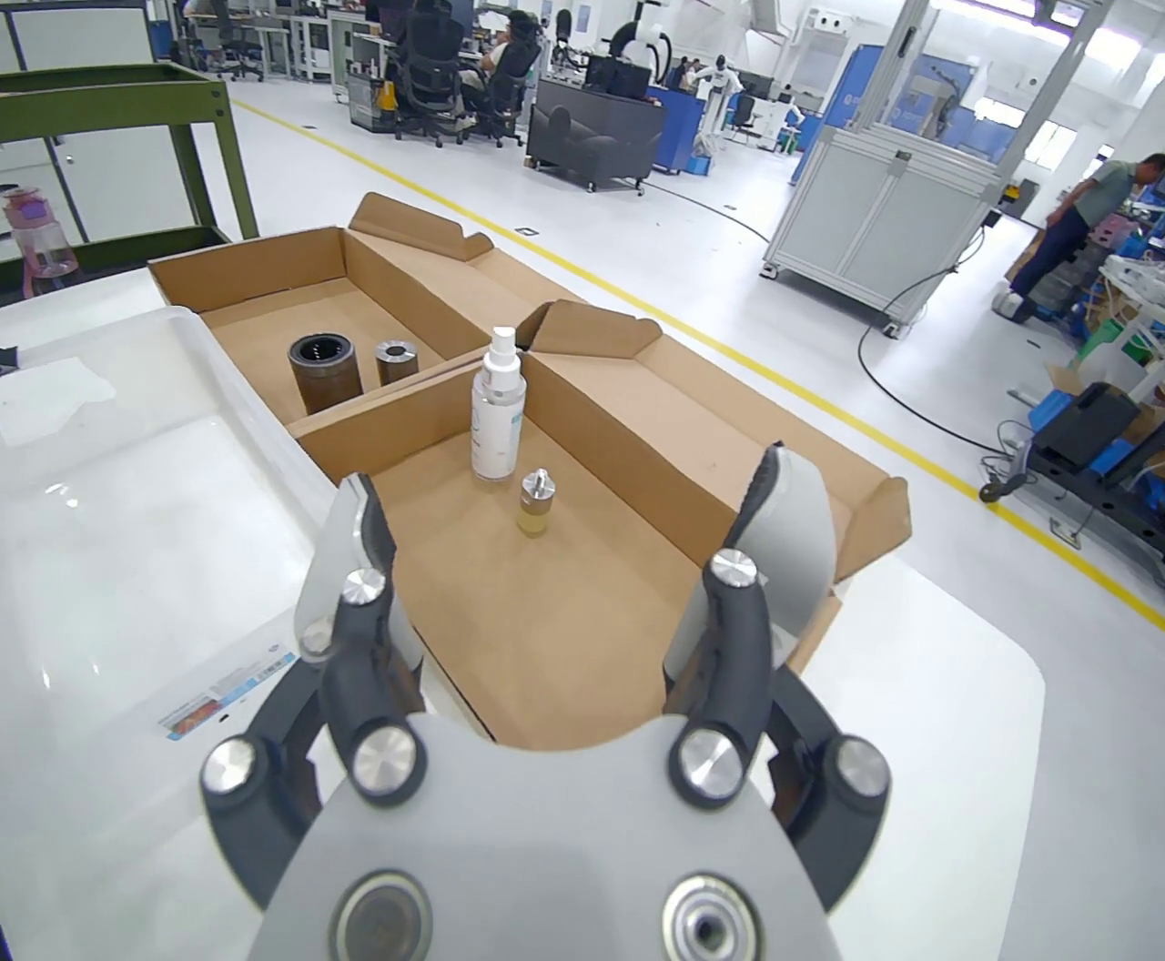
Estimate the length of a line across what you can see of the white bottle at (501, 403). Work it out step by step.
Actual size ~ 3.8 cm
Edge pixels: (472, 400), (524, 407)
Apparent size = sqrt((524 - 472)**2 + (407 - 400)**2) = 52 px
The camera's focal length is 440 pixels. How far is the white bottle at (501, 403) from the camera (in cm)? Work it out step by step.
Distance from the camera = focal length * actual size / apparent size = 440 * 3.8 / 52 = 32.2 cm
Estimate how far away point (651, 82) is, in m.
3.716
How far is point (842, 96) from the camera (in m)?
5.657
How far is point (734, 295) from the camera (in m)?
2.491
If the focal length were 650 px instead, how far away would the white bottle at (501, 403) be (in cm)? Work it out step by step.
Distance from the camera = focal length * actual size / apparent size = 650 * 3.8 / 52 = 47.5 cm
